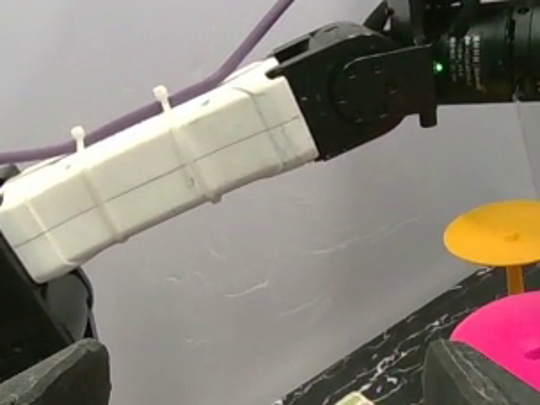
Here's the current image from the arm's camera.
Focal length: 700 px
Operator: Which has more distance from the camera: the spot at 427,192 or the spot at 109,112?
[A] the spot at 109,112 [B] the spot at 427,192
Robot: [B]
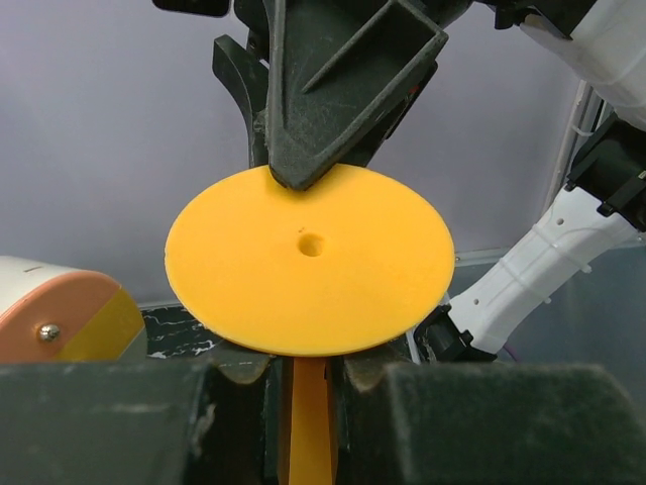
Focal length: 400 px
Operator: Which has more distance from the camera: the spot at 415,285 or the spot at 56,164?
[A] the spot at 415,285 [B] the spot at 56,164
Robot: [B]
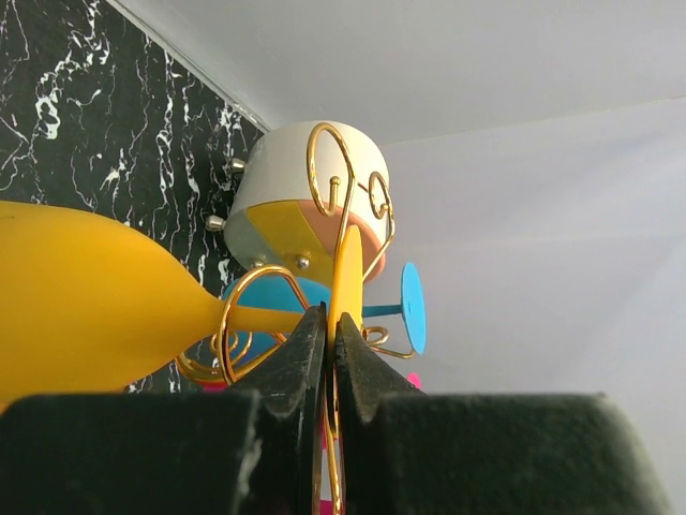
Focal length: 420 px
Operator: Which has more distance from the camera: the spot at 556,411 or the spot at 482,181?
[A] the spot at 482,181 [B] the spot at 556,411
Robot: [A]
